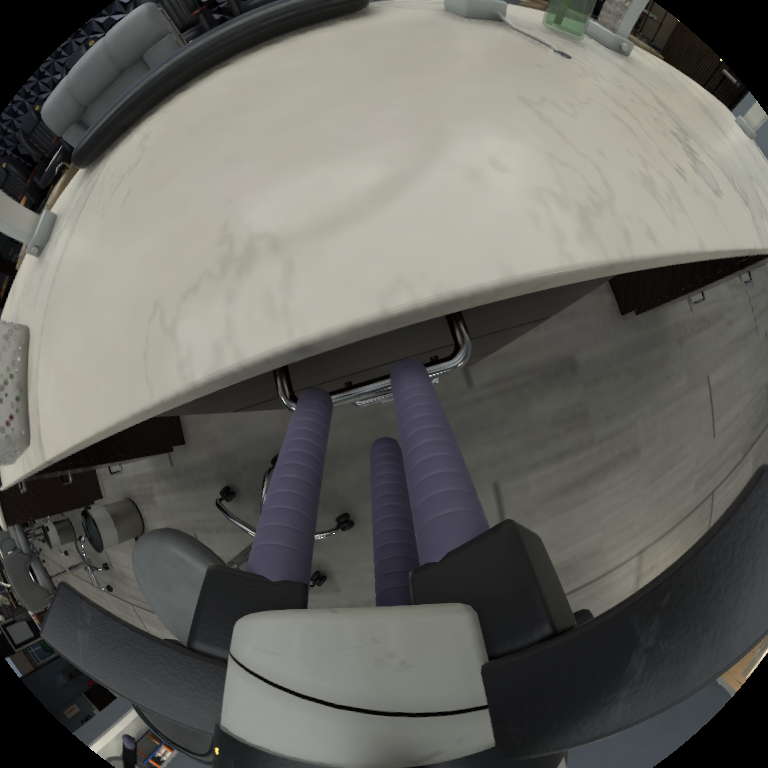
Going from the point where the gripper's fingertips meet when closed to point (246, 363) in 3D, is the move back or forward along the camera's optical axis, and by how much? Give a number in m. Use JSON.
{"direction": "back", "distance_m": 0.048}

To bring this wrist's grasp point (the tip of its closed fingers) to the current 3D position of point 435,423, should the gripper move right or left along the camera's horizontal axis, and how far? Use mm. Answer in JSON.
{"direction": "right", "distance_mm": 22}

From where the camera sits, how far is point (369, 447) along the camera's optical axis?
2.776 ft

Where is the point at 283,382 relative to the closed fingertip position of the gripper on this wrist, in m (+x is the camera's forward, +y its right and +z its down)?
(0.022, -0.053, -0.011)

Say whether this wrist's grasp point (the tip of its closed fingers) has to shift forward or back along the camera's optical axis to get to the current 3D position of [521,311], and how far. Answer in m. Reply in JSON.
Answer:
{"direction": "forward", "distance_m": 0.066}

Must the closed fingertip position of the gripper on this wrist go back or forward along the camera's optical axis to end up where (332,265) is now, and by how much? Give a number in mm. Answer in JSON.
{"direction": "back", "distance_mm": 51}

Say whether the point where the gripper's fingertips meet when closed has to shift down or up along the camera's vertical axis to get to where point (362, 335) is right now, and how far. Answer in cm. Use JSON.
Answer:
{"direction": "up", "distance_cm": 2.8}

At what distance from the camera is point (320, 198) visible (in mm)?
92

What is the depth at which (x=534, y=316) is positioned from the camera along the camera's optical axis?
244mm

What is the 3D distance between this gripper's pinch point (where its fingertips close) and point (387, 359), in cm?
12.9

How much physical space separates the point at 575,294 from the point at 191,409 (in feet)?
1.131

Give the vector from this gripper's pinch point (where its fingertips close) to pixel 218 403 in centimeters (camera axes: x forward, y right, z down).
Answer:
(8.5, -14.3, 0.7)

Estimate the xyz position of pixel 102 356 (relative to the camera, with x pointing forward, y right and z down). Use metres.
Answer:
(0.105, -0.163, -0.016)

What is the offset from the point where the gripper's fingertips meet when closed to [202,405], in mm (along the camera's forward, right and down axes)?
(70, -151, 8)

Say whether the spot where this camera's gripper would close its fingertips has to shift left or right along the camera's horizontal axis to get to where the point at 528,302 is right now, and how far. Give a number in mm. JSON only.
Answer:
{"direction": "right", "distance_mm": 112}

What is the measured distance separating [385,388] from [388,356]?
0.098 m

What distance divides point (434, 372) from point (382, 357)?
0.327 ft

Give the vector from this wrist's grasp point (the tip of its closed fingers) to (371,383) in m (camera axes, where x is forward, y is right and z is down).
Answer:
(0.016, 0.000, -0.011)

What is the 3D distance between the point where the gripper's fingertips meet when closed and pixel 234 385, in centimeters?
10.6

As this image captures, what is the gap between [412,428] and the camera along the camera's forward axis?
82mm
